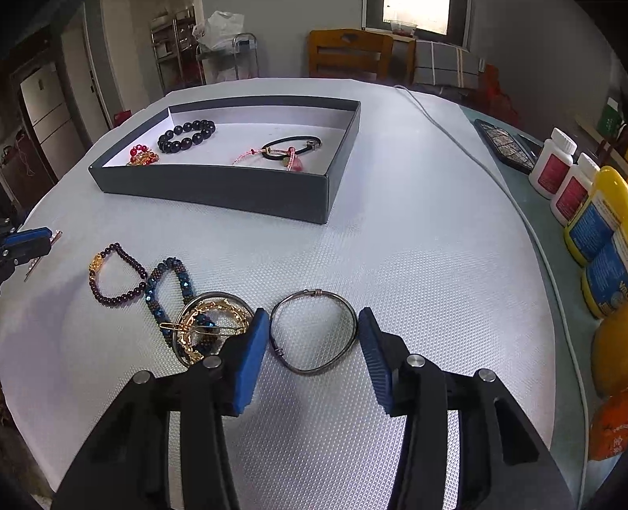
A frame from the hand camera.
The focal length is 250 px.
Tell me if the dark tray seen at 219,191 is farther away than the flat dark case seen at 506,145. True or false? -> False
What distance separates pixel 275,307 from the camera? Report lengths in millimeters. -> 133
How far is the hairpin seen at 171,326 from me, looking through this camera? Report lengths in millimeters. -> 118
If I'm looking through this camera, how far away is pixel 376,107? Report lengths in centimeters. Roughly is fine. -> 33
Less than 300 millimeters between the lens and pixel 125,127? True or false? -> False
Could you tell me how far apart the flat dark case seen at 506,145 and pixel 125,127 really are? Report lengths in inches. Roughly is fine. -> 30
